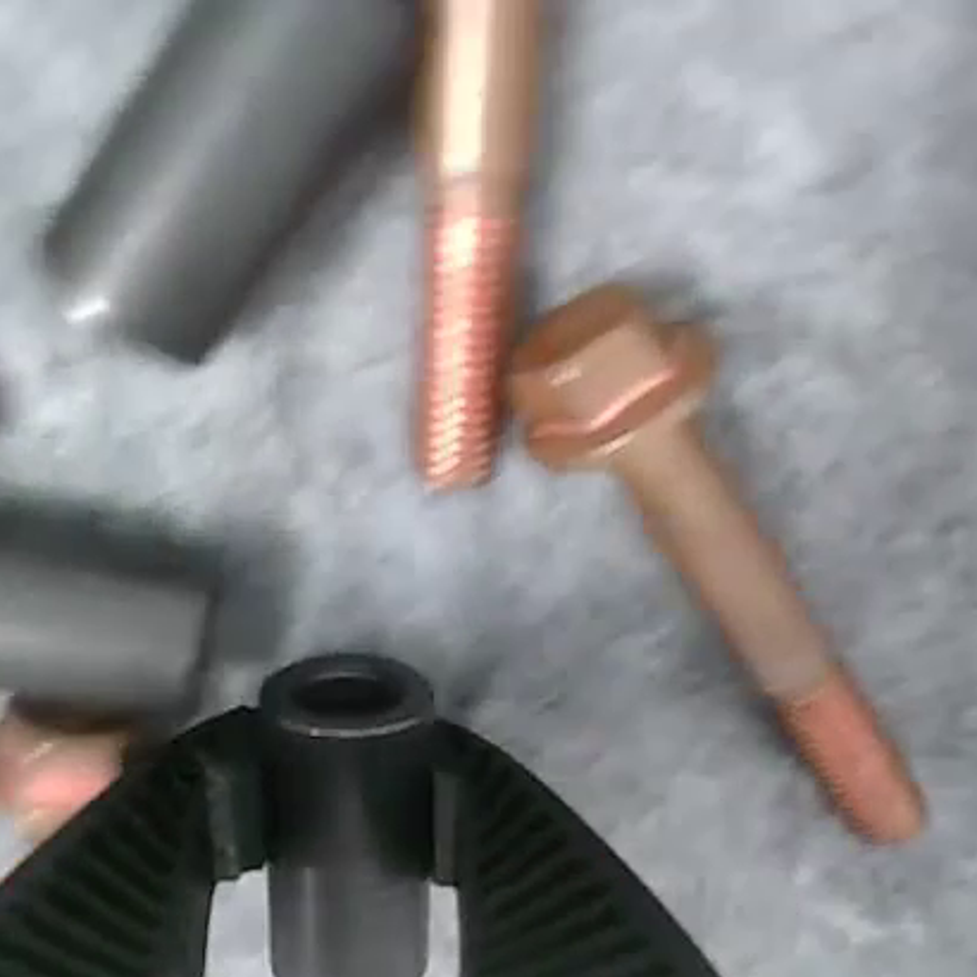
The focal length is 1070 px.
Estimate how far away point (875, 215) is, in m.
0.107
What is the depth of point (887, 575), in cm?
12.2
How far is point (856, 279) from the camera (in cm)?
10.9
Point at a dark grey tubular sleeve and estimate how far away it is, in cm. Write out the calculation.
Position in the image: (263, 89)
Opposite edges: (136, 91), (304, 203)
Size in pixels = √((304 − 136)² + (203 − 91)²) = 202 px
Physical size ≈ 1.6 cm
Distance = focal length × physical size / size in pixels = 1070 × 1.6 / 202 = 8.5 cm
